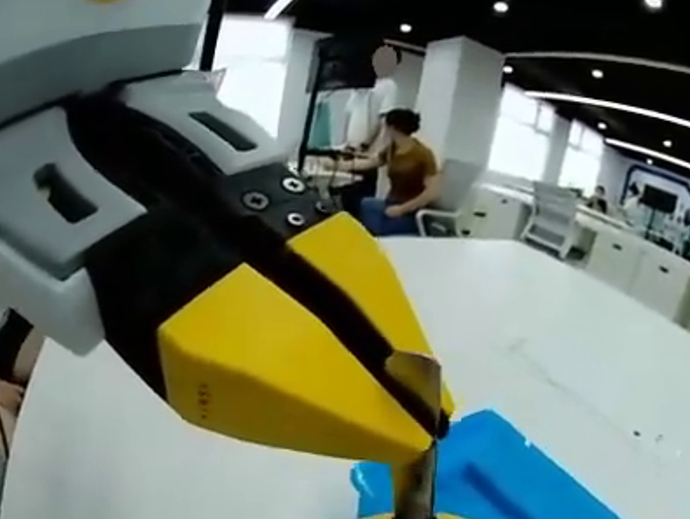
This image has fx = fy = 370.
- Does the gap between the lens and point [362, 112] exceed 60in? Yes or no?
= Yes.
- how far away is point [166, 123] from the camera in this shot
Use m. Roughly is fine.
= 0.08
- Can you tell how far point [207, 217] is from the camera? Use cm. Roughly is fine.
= 7
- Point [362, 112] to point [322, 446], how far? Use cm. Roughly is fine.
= 249
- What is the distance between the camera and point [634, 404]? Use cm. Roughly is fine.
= 32
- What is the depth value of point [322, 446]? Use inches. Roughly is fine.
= 2
